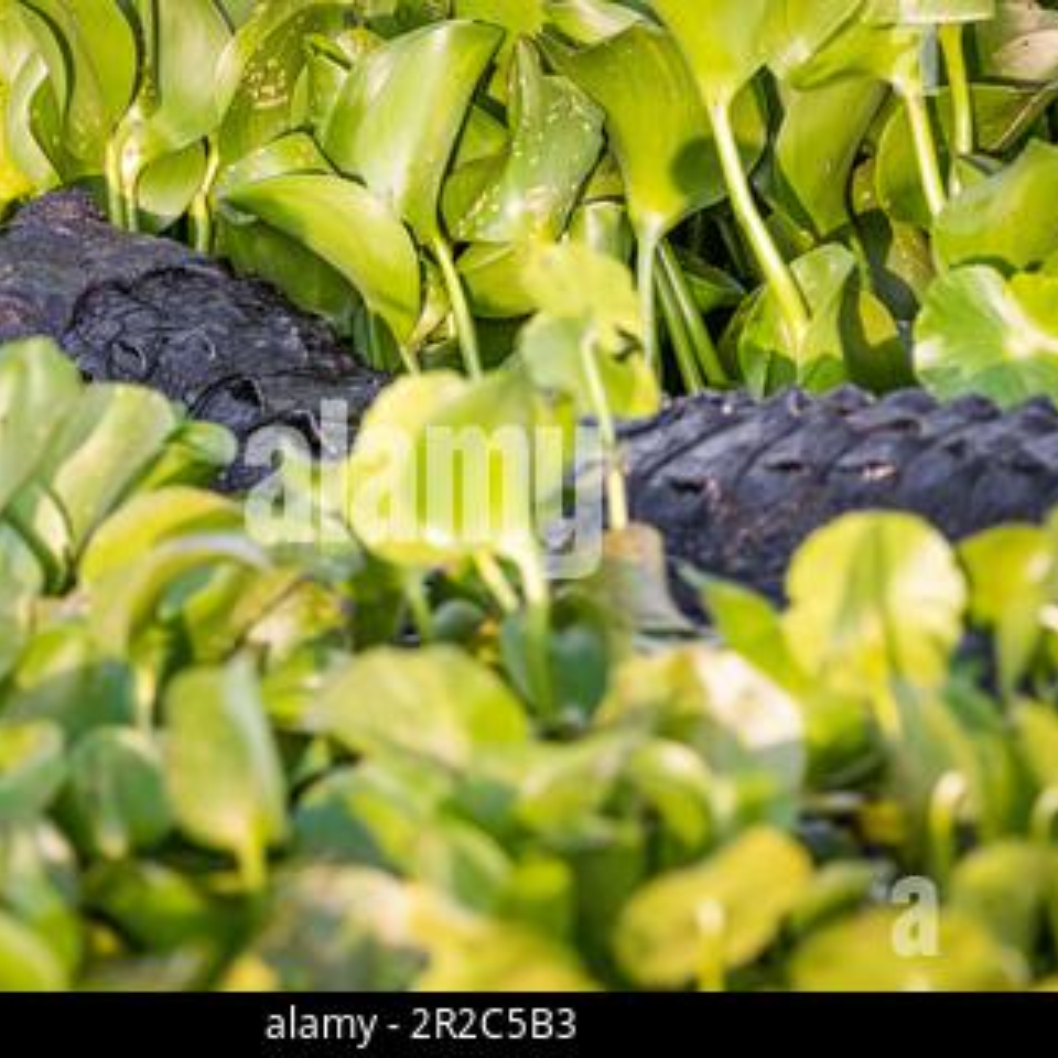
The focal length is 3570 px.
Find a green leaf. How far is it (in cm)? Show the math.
Pixel: (894, 970)
Edges: (795, 957), (1016, 960)
Size in the image = sqrt((1016 - 795)^2 + (960 - 957)^2) = 221 px
Physical size: about 10.3 cm
Depth = focal length * physical size / size in the image = 3570 * 10.3 / 221 = 166.4 cm
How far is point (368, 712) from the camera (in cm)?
172.3
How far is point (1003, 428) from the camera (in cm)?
201.9
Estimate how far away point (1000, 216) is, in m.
2.320
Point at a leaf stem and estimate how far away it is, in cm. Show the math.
Pixel: (758, 226)
Edges: (712, 107), (801, 332)
Size in the image = sqrt((801 - 712)^2 + (332 - 107)^2) = 242 px
Physical size: about 16.4 cm
Depth = focal length * physical size / size in the image = 3570 * 16.4 / 242 = 241.9 cm
